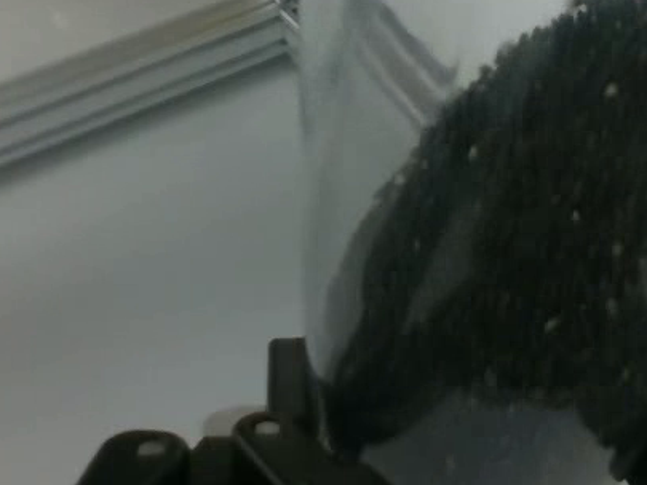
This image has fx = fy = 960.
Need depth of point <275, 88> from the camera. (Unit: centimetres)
99.0 cm
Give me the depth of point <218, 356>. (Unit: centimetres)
74.7 cm
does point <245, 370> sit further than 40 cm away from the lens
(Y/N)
Y
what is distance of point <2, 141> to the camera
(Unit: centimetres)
90.8 cm
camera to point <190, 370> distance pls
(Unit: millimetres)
739 mm
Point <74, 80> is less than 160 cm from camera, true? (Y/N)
Y
